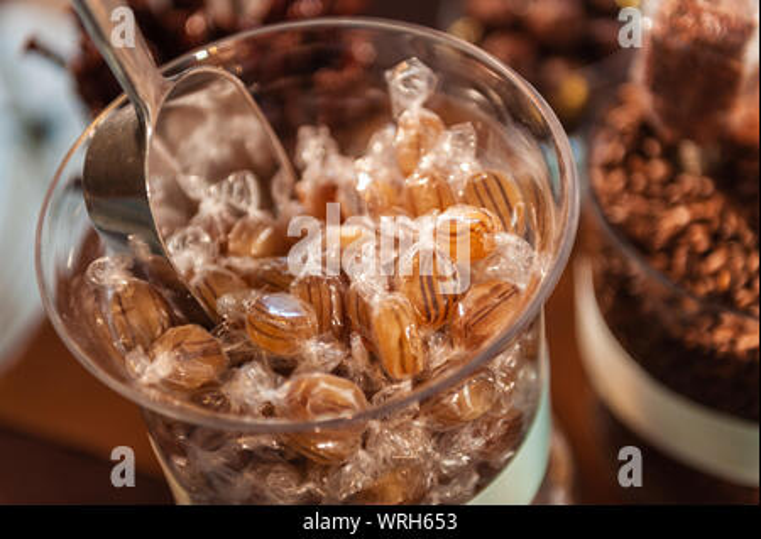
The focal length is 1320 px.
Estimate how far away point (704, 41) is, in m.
0.439
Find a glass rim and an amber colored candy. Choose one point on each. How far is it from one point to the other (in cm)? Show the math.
Glass rim: at (421, 392), depth ~ 30.7 cm
Amber colored candy: at (323, 408), depth ~ 32.4 cm
Gap in the image plane ~ 2.4 cm
Depth gap = 32.4 - 30.7 = 1.7 cm
Straight-line distance = sqrt(gap in the image plane**2 + depth gap**2) = sqrt(2.4**2 + 1.7**2) = 2.9 cm
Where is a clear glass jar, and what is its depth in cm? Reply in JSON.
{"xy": [388, 424], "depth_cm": 33.3}
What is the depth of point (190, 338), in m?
0.348
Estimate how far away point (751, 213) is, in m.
0.454
